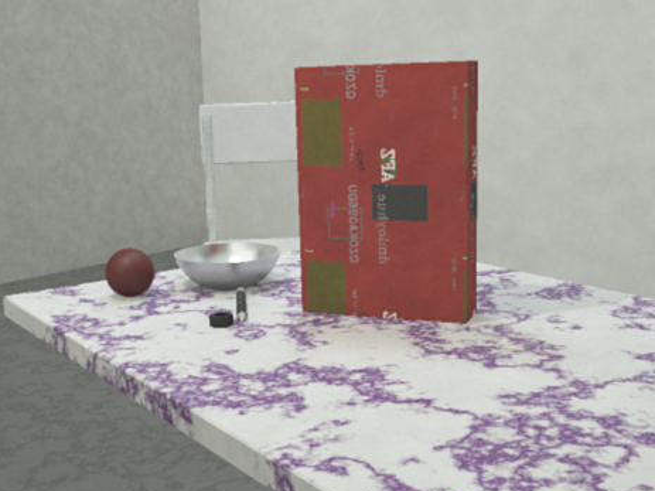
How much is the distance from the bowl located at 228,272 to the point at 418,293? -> 28.2 cm
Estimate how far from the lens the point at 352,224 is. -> 113.9 cm
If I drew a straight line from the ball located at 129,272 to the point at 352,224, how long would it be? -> 32.1 cm
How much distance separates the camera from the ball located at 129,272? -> 125.0 cm
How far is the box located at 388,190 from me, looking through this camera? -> 111.5 cm
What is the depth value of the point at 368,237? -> 113.4 cm
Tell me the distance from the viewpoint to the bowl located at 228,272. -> 127.0 cm
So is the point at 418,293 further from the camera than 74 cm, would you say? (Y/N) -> Y
